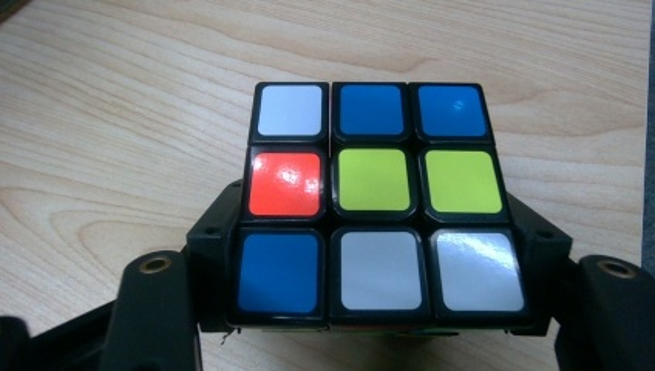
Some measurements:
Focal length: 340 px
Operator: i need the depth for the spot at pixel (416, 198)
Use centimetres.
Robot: 7.0 cm.
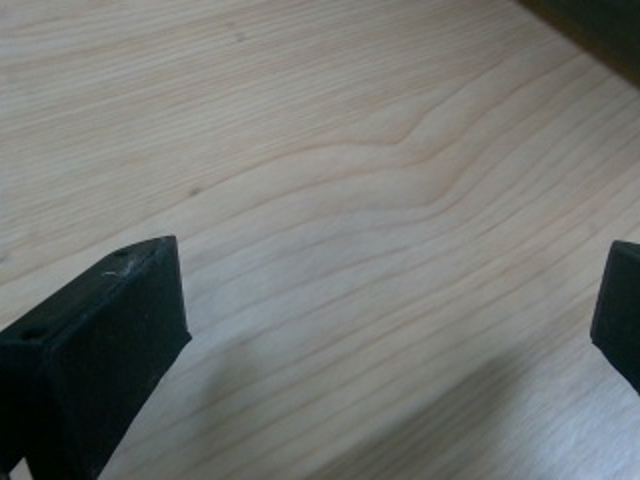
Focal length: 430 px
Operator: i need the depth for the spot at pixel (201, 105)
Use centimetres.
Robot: 15.1 cm.
